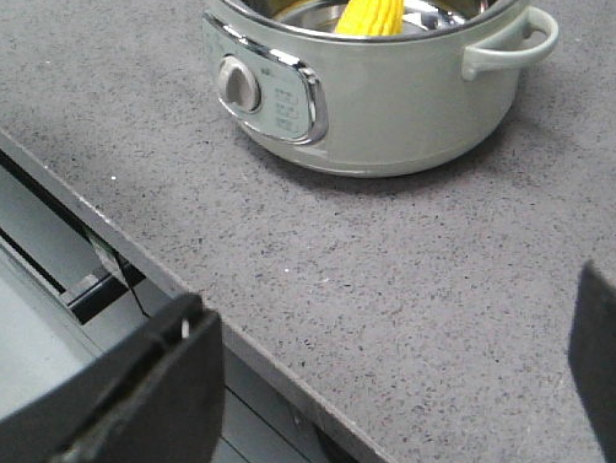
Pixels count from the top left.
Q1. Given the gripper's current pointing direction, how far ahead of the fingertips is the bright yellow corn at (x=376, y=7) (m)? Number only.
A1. 0.393

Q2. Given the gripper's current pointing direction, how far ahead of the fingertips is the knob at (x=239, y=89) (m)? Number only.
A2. 0.299

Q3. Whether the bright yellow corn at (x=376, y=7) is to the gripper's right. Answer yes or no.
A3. No

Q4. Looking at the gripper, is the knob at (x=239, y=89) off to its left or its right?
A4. left

